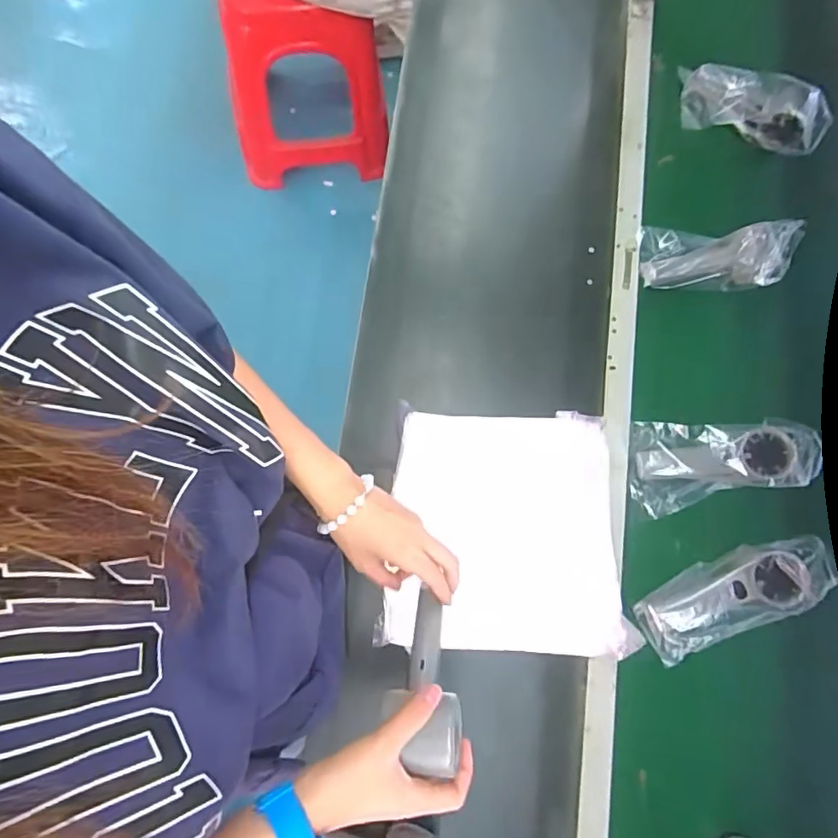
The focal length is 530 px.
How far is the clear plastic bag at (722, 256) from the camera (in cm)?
65.4
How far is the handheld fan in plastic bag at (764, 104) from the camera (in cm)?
70.3
